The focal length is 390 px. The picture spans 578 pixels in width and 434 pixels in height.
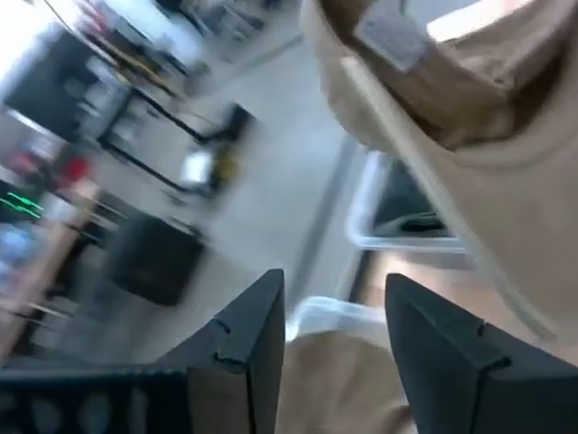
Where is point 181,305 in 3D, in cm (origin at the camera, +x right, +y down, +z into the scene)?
(-72.1, 59.5, 263.7)

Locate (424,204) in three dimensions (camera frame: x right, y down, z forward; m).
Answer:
(0.154, -0.014, 0.437)

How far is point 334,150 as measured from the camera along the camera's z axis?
2.347m

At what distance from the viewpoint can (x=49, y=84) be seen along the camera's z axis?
259.6 cm

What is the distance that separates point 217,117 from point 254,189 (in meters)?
1.010

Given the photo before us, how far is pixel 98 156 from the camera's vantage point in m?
2.948

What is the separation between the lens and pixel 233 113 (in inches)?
129.86

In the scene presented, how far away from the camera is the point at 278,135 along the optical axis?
2.933 metres

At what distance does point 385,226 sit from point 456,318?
314mm

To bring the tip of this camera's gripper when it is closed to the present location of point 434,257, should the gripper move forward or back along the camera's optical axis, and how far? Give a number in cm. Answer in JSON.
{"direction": "forward", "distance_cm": 30.3}

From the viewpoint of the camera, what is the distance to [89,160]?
9.450 feet

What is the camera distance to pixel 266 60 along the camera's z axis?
3924 millimetres

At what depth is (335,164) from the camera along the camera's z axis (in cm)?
226.7

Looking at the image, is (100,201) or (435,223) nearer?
(435,223)

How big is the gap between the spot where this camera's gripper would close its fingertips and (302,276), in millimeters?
1897

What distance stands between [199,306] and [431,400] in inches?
99.81

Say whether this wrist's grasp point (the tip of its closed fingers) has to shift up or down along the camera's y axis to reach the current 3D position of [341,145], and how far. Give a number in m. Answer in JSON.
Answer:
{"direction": "up", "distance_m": 0.446}

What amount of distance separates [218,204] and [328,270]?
1.425 metres

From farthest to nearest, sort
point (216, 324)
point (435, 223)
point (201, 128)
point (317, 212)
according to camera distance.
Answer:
point (201, 128) > point (317, 212) > point (435, 223) > point (216, 324)

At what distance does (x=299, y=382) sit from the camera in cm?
40.2

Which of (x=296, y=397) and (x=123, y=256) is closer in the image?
(x=296, y=397)

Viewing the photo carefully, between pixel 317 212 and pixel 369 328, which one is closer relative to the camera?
pixel 369 328

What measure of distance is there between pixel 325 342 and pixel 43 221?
2655 millimetres

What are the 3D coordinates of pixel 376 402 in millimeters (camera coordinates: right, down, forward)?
(92, 195, 404)

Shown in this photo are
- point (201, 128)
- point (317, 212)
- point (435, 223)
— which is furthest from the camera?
point (201, 128)

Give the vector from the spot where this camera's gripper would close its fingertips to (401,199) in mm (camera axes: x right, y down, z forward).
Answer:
(115, -40, 333)

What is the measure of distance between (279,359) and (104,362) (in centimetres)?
325.8
